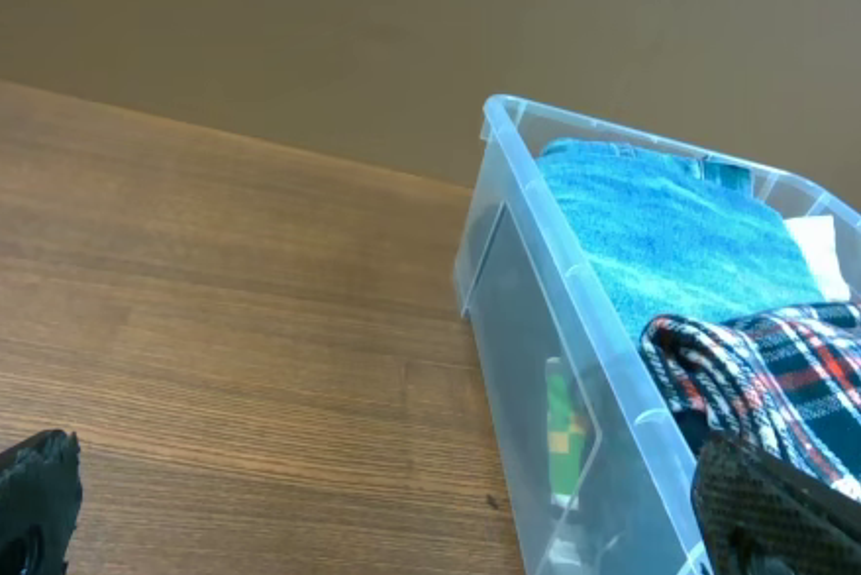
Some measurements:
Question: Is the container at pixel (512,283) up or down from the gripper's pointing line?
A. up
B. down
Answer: B

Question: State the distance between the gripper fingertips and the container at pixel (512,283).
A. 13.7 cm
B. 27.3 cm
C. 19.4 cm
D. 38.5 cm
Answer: B

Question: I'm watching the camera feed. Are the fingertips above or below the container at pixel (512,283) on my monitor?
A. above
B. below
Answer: B

